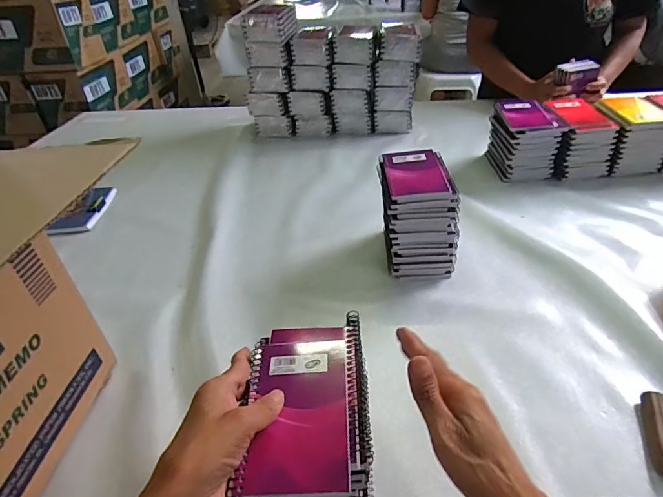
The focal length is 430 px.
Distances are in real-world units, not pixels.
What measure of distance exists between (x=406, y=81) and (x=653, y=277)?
26.55 inches

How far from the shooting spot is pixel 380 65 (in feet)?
3.342

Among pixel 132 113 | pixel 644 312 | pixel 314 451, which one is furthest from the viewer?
pixel 132 113

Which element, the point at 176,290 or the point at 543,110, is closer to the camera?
the point at 176,290

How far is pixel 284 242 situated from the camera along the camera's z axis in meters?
0.752

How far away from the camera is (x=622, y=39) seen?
3.792ft

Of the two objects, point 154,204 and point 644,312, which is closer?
point 644,312

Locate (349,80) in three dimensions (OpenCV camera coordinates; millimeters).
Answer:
(44, -410, 1039)

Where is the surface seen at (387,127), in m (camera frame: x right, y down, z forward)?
(0.143, -0.311, 1.095)

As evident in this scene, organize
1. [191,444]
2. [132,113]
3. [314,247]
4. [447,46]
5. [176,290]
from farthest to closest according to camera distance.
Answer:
[447,46]
[132,113]
[314,247]
[176,290]
[191,444]

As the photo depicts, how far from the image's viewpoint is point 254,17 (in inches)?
38.01

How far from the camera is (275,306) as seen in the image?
0.628 m

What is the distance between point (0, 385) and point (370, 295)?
437mm

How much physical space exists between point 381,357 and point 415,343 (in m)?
0.187

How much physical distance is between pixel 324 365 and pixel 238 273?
0.356m

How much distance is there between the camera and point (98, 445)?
46.7cm

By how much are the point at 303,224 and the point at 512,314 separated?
0.391 metres

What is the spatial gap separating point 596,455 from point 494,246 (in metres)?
0.351

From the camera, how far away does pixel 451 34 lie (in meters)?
2.144

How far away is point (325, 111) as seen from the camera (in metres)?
1.082

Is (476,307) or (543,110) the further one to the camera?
(543,110)

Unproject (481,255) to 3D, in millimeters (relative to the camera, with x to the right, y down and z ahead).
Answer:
(244, 12, 689)

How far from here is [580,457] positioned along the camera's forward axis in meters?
0.424
